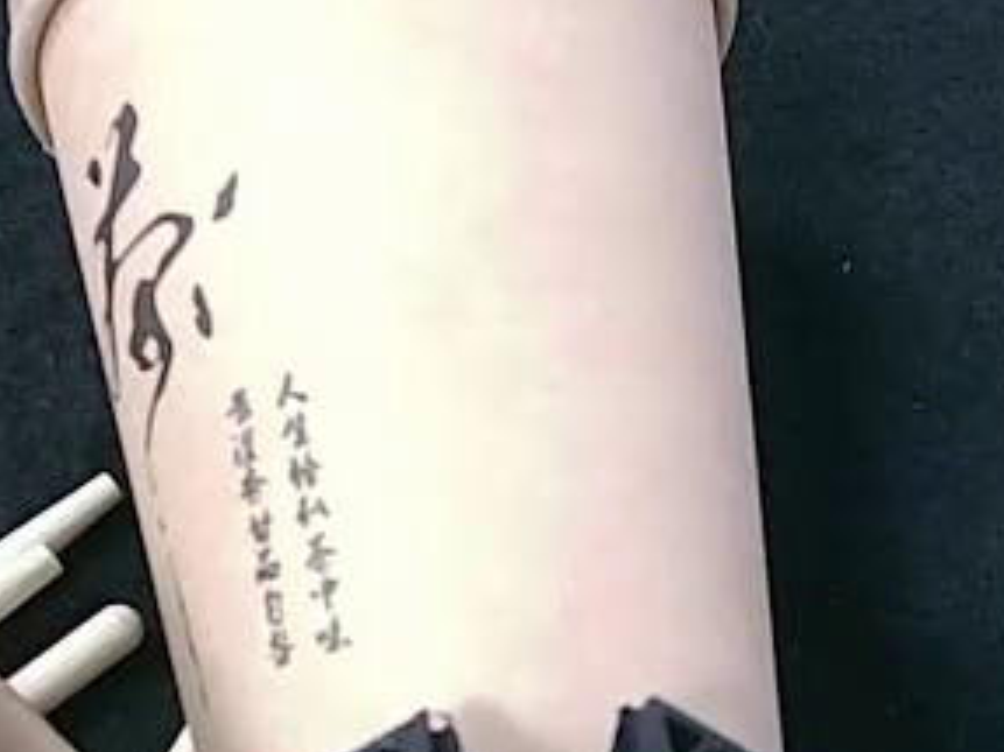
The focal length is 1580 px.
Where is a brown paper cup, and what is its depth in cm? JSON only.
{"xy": [376, 19], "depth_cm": 12.6}
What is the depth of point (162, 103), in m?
0.130
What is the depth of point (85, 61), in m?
0.137
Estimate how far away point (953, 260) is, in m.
0.203
